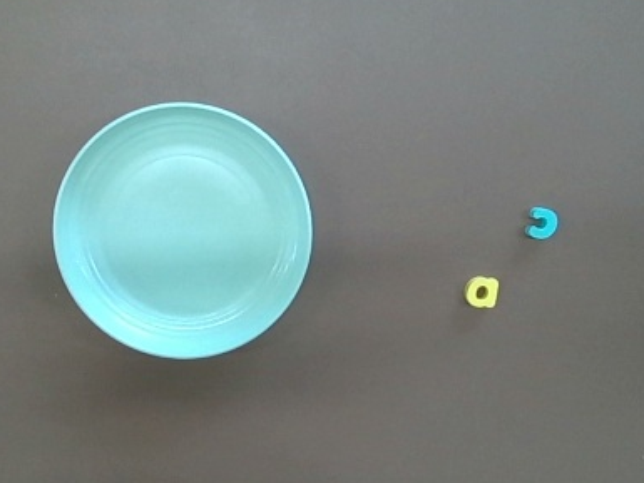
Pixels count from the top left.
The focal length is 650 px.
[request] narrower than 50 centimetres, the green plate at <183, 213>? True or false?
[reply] True.
